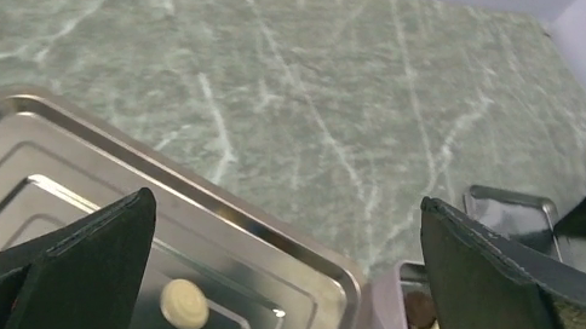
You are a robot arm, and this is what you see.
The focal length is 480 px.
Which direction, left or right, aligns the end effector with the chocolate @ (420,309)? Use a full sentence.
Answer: For alignment with the chocolate @ (420,309), the direction of travel is right.
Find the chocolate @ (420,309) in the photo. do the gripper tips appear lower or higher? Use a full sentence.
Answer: The gripper tips are higher in the photo.
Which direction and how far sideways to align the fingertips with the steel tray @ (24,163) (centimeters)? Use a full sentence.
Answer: Relative to the jaws, the side-to-side position of the steel tray @ (24,163) is 20.6 cm left.
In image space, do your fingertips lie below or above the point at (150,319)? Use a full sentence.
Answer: In the photo, the fingertips are above the point at (150,319).
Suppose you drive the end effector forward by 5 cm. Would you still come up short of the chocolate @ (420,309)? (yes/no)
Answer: Yes
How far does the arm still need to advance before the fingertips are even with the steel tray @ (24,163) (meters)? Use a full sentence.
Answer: Along the gripper's pointing direction, the steel tray @ (24,163) lies ahead of the fingertips by 0.132 m.
